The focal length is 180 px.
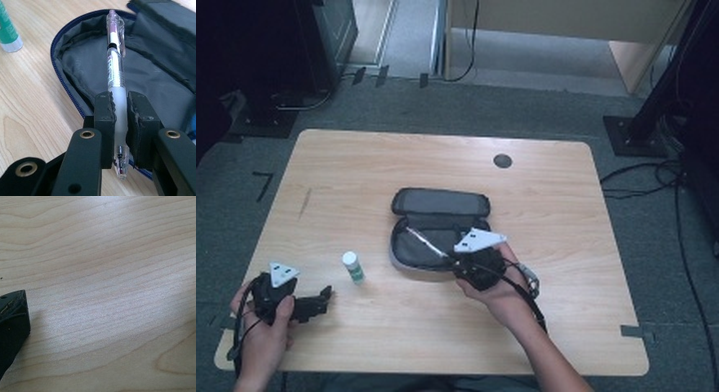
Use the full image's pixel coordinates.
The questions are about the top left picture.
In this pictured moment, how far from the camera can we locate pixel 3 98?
196mm

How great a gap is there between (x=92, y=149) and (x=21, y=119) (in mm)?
141

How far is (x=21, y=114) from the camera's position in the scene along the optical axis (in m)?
0.185

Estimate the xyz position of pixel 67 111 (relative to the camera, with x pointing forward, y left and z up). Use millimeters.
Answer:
(185, 31, -14)

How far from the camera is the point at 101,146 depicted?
65 mm

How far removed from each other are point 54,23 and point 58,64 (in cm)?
12.2

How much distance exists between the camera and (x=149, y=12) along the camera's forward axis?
19.6 cm

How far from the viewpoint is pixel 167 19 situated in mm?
182

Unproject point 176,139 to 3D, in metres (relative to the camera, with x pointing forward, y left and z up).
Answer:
(0.066, -0.030, -0.016)

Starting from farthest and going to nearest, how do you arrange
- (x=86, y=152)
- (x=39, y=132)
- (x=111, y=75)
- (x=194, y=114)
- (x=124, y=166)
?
(x=39, y=132)
(x=194, y=114)
(x=111, y=75)
(x=124, y=166)
(x=86, y=152)

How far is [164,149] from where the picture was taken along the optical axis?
0.208 ft

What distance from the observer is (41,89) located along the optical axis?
0.656 feet

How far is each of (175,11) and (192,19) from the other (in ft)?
0.074

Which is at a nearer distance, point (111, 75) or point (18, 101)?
point (111, 75)

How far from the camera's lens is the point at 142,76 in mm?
195

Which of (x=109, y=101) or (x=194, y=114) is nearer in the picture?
(x=109, y=101)

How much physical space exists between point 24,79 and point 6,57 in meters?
0.046
